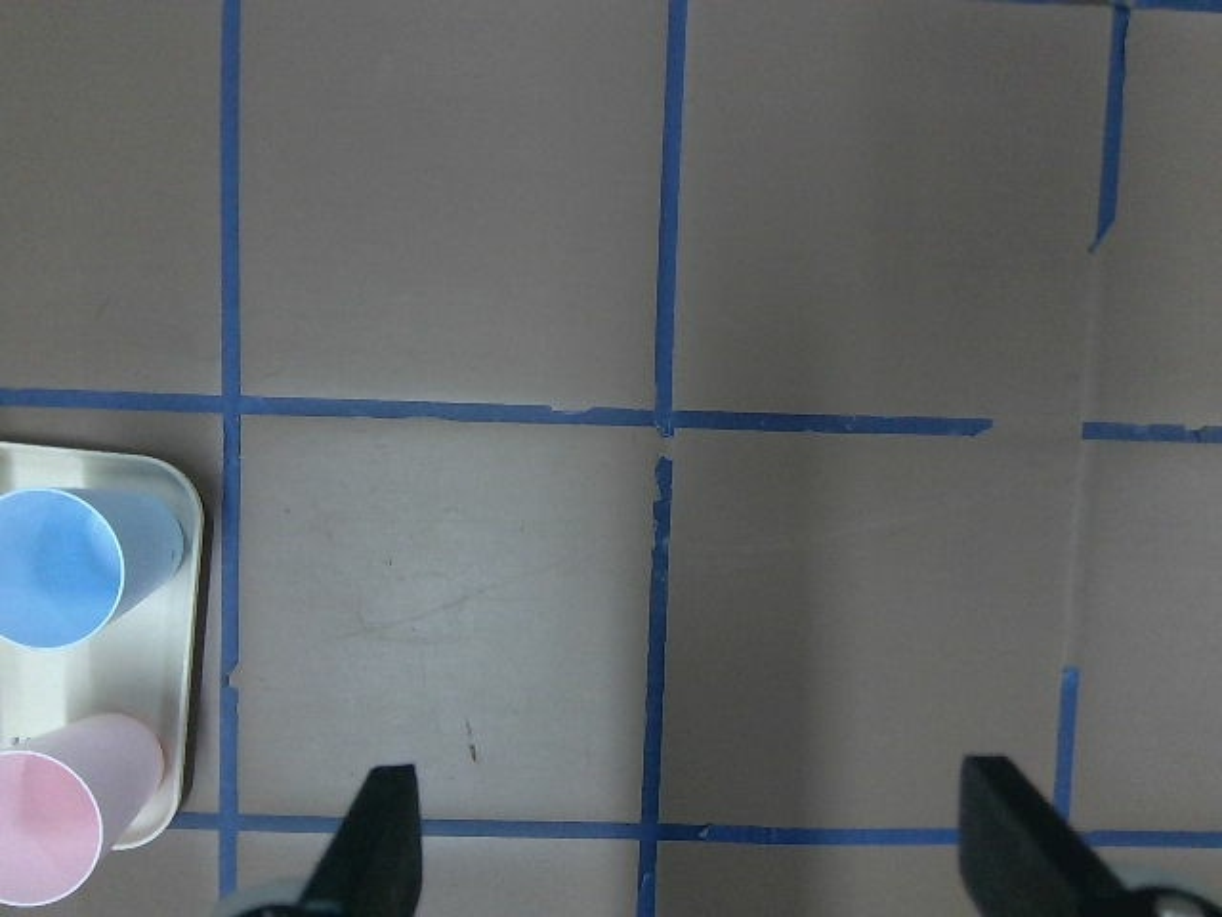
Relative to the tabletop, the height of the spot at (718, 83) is 0.0 centimetres.
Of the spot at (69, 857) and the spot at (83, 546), the spot at (83, 546) is lower.
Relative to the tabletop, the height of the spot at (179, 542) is 1.6 centimetres.
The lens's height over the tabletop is 49.6 centimetres.
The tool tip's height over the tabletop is 34.1 centimetres.
